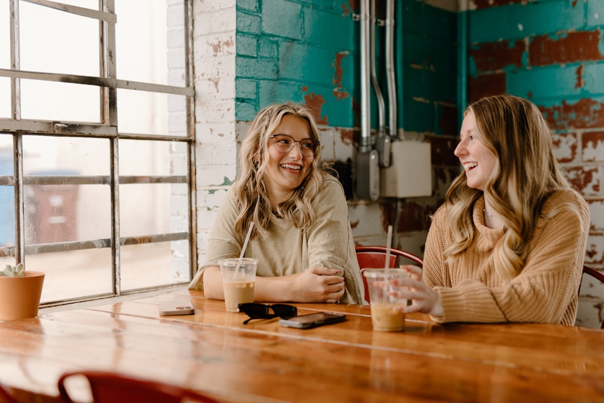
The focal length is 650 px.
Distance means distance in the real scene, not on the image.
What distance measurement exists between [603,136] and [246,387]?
2589mm

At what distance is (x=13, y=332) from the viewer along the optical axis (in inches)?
62.3

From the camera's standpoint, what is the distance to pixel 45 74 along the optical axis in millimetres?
2215

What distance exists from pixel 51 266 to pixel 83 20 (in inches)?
35.1

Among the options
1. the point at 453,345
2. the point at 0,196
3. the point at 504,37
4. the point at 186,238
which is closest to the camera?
the point at 453,345

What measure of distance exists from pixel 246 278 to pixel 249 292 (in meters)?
0.04

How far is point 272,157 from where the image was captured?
228cm

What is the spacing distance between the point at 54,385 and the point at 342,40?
2208 millimetres

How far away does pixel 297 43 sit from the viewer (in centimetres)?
278

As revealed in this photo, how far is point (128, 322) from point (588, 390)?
43.3 inches

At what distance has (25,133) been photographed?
2.18m

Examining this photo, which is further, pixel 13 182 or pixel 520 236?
pixel 13 182

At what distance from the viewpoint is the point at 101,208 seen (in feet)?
7.92

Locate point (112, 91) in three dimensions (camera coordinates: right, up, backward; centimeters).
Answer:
(-71, 41, -240)

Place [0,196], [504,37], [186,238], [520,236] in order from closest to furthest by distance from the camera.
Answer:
[520,236], [0,196], [186,238], [504,37]

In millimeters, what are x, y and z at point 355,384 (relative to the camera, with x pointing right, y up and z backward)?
(94, -321, -1135)

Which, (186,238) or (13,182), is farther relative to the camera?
(186,238)

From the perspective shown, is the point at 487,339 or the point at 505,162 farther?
the point at 505,162

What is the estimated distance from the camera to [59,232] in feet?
7.50

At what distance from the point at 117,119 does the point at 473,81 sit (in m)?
2.03

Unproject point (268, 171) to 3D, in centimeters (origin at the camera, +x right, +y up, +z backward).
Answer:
(-12, 11, -231)

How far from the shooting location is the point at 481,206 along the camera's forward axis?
2006mm

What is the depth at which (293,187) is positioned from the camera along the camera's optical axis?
2.29 meters
